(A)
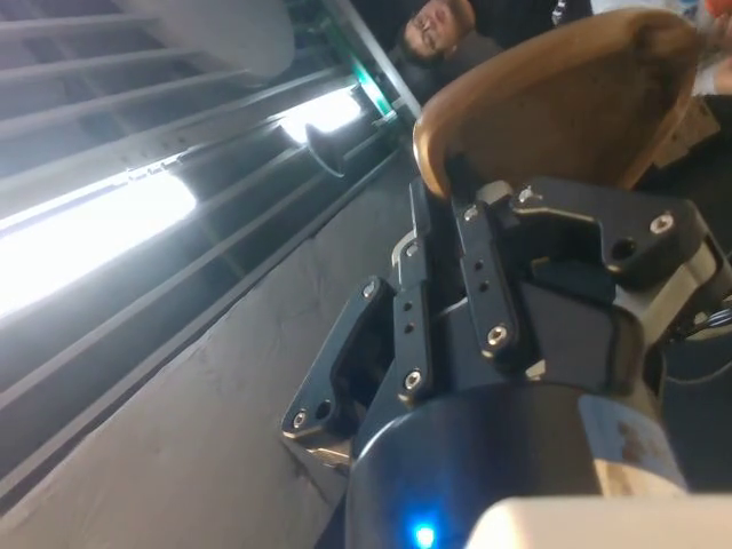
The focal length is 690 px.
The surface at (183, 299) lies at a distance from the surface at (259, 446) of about fifty-four centimetres.
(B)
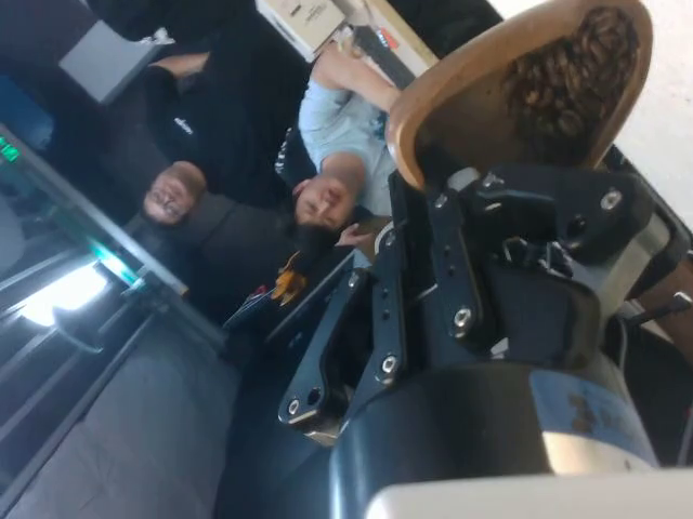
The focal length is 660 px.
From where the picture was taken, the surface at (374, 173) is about one hundred eighty-three centimetres away.
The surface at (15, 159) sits three hundred sixty-four centimetres from the camera.
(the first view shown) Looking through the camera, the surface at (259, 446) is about two hundred eight centimetres away.
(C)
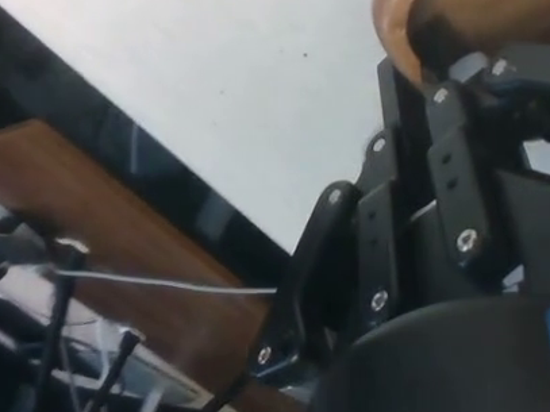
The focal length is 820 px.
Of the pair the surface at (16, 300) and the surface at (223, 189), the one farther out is the surface at (16, 300).
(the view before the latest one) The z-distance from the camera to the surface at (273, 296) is two hundred eighty-five centimetres.
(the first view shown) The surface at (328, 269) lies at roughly two hundred eighty-two centimetres from the camera.
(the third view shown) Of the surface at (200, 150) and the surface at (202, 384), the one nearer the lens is the surface at (200, 150).
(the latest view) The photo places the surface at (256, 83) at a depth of forty-six centimetres.
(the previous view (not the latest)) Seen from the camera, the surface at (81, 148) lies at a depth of three hundred eighty-seven centimetres.
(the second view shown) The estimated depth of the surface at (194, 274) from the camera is four hundred centimetres.
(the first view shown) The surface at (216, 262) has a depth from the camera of two hundred forty-four centimetres.
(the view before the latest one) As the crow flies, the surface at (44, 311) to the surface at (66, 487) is one hundred centimetres.
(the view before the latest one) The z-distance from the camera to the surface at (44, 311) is two hundred ninety-three centimetres.
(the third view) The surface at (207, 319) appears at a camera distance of ninety-three centimetres.
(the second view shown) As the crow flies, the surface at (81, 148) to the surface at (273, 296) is one hundred eighty centimetres.
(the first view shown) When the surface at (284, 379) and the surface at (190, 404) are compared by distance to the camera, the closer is the surface at (190, 404).
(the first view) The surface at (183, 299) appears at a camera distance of two hundred twenty-four centimetres.
